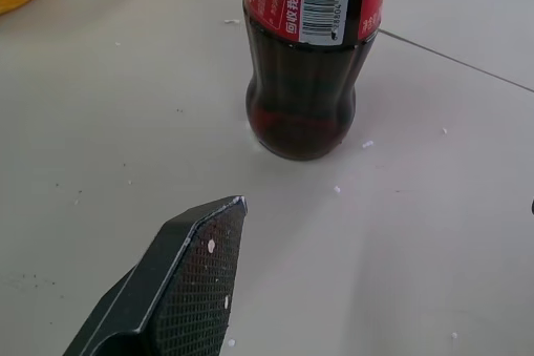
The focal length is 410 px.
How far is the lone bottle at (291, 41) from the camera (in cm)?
16.8
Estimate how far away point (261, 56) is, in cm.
17.4
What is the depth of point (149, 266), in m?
0.067
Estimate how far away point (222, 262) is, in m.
0.084
